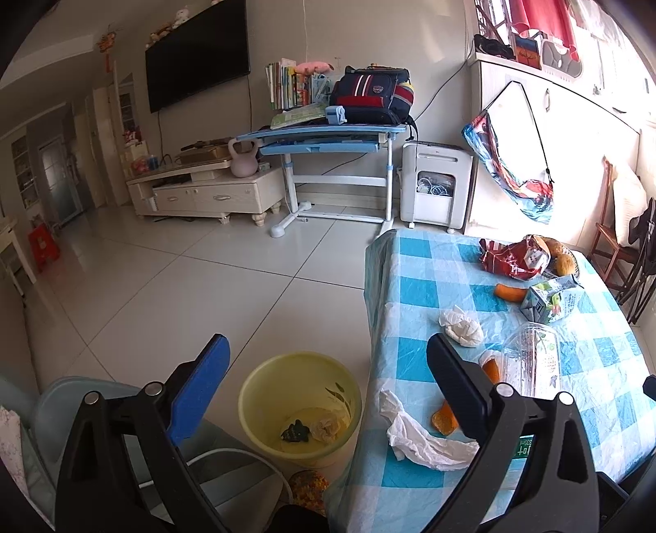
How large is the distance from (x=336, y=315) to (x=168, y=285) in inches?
33.82

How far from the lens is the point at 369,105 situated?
84.6cm

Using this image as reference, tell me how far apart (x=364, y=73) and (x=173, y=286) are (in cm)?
134.1

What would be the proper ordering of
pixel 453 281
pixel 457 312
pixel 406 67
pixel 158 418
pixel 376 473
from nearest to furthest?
pixel 158 418
pixel 376 473
pixel 457 312
pixel 453 281
pixel 406 67

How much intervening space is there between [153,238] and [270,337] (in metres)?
1.393

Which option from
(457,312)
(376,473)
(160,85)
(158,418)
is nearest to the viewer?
(158,418)

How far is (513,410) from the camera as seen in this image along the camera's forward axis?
5.3 cm

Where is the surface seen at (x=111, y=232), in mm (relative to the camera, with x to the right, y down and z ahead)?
(-2161, -341, 1831)

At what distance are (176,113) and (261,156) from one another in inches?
41.96

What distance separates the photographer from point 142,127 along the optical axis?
179.9cm

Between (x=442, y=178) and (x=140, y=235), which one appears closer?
(x=442, y=178)

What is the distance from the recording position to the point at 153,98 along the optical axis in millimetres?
1482

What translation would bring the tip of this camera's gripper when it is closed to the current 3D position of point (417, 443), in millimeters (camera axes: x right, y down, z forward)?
(74, 107, 27)

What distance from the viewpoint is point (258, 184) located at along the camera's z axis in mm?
1339

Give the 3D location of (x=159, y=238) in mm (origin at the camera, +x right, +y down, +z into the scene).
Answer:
(-1224, -210, 1549)

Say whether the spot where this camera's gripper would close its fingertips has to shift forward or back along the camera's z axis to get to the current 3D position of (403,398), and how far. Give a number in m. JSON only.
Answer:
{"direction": "forward", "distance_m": 0.083}

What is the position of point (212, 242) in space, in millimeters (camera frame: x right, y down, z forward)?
(-684, -145, 1404)

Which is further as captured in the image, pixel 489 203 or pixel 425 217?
pixel 425 217

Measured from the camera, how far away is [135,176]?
1.714 m

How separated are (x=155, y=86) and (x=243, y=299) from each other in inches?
83.90

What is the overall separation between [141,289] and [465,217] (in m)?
1.779

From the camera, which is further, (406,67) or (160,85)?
(160,85)

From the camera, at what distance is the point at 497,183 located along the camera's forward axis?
100.9 centimetres

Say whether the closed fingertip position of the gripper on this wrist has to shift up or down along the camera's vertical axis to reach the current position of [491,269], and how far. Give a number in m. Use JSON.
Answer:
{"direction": "up", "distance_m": 0.030}

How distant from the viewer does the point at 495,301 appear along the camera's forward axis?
304 millimetres

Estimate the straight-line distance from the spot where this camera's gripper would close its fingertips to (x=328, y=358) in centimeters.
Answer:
35.2

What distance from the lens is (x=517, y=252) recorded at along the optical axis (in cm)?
33.5
